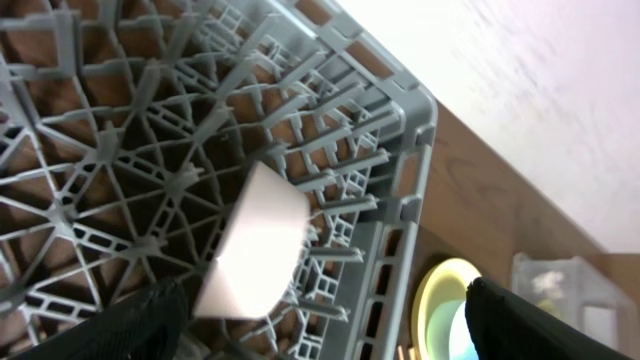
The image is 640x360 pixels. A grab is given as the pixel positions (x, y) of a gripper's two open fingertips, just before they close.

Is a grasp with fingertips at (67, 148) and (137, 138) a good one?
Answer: Yes

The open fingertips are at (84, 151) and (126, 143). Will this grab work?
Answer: Yes

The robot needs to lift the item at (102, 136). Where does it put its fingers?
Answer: [[104, 125], [118, 164]]

